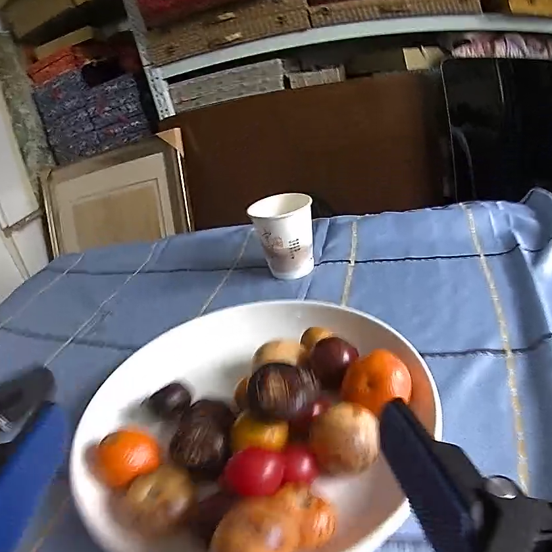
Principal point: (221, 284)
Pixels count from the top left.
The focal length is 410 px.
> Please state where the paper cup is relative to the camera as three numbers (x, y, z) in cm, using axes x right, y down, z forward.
(6.1, -7.2, 42.8)
